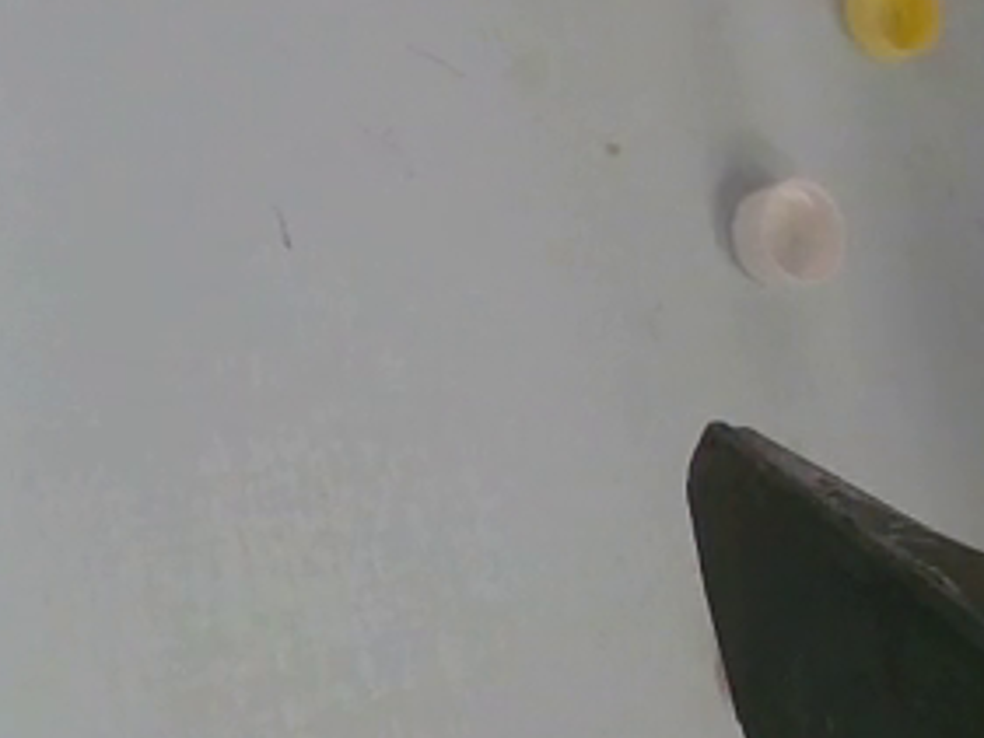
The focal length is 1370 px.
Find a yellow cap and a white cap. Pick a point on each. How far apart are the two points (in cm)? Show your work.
Yellow cap: at (891, 5), depth ≈ 43.7 cm
White cap: at (789, 225), depth ≈ 40.4 cm
Gap across the image ≈ 8.5 cm
Depth gap = 43.7 − 40.4 = 3.3 cm
Straight-line distance = √(gap across the image² + depth gap²) = √(8.5² + 3.3²) = 9.1 cm
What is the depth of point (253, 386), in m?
0.337
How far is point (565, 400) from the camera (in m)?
0.372
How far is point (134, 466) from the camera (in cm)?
32.3
